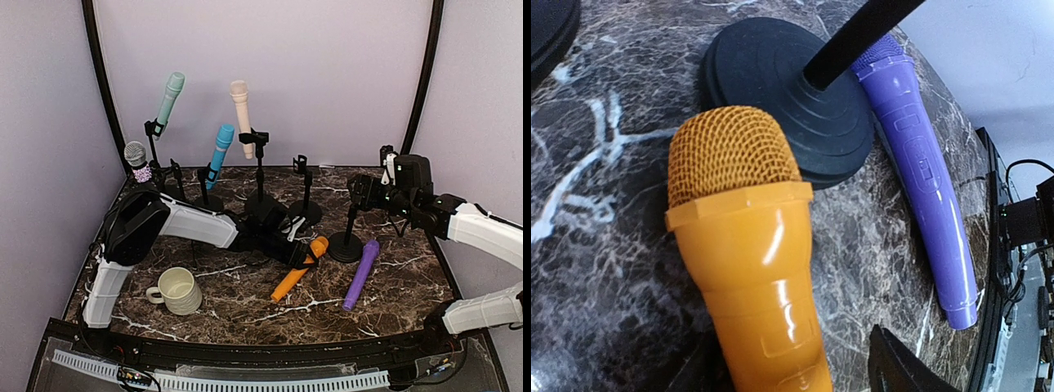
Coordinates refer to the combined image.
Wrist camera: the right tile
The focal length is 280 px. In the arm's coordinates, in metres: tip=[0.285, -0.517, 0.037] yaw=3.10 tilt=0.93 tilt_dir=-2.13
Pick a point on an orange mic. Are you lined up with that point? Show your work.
Orange mic: at (741, 245)
Going straight down, the gripper lands at: (791, 345)
Offset right in the picture ≈ -0.029 m
Offset up in the picture ≈ 0.032 m
Picture right, in the arm's axes = (cos(yaw), sin(yaw)) = (cos(3.10), sin(3.10)) = (-0.999, 0.042)
Picture up, in the arm's axes = (-sin(yaw), cos(yaw)) = (-0.042, -0.999)
Move = offset right · picture right + offset up · picture up = -0.029 · (-0.999, 0.042) + 0.032 · (-0.042, -0.999) = (0.028, -0.033) m
Target = tip + move = (0.285, -0.517) + (0.028, -0.033) = (0.313, -0.550) m
Length of the move = √(0.028² + (-0.033)²) = 0.043 m
Lined up (within 0.02 m)? 0.043 ≥ 0.02, so no
